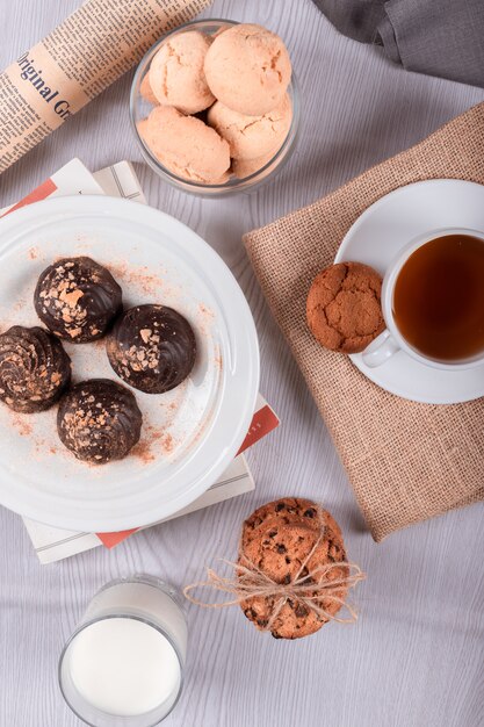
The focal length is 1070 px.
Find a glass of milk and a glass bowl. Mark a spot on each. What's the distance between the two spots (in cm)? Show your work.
Glass of milk: at (127, 655), depth ≈ 72.9 cm
Glass bowl: at (232, 181), depth ≈ 68.7 cm
Gap in the image plane ≈ 32.3 cm
Depth gap = 72.9 − 68.7 = 4.2 cm
Straight-line distance = √(gap in the image plane² + depth gap²) = √(32.3² + 4.2²) = 32.6 cm
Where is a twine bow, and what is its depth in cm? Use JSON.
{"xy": [283, 591], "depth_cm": 65.3}
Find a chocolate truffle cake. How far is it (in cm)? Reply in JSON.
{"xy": [152, 348], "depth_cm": 66.7}
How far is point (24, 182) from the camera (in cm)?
74.8
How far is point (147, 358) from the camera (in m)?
0.667
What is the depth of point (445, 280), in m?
0.659
